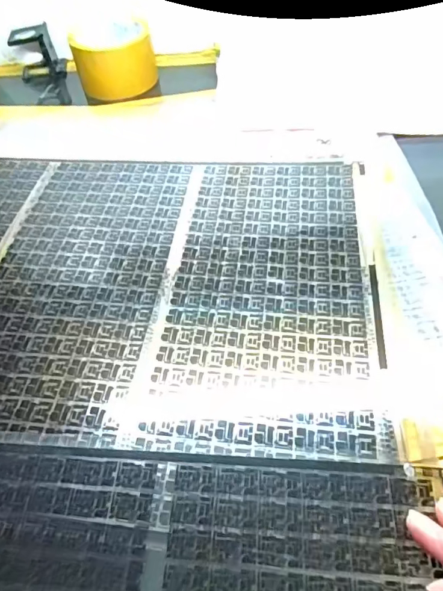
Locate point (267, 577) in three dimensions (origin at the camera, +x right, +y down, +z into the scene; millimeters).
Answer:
(21, 131, 202)

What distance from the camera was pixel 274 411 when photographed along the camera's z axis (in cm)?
24.7

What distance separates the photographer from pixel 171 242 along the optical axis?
0.340 meters

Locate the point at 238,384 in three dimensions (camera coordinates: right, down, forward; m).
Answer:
(0.010, 0.053, 0.260)

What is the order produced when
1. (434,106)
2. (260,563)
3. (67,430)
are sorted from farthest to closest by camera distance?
1. (434,106)
2. (67,430)
3. (260,563)

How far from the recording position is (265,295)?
11.85 inches

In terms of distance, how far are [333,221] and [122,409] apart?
0.692ft

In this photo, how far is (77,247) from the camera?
1.127ft

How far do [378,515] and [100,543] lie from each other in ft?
0.449

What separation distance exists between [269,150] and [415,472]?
0.301 m

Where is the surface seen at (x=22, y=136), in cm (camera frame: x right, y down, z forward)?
(-21.4, -17.2, 47.1)

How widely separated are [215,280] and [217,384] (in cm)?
8.3

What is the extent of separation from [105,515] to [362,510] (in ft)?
0.422

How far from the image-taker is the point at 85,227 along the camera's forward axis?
0.358 metres

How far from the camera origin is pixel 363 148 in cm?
40.0

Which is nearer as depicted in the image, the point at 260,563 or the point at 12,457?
the point at 260,563

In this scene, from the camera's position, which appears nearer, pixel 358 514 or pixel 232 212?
pixel 358 514

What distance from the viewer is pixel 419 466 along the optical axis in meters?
0.225

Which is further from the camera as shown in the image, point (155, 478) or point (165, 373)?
point (165, 373)

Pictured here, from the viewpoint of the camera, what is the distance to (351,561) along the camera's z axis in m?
0.204

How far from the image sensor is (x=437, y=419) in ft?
0.781

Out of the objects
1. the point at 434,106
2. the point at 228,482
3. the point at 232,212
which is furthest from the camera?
the point at 434,106

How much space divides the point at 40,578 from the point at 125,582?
0.135ft
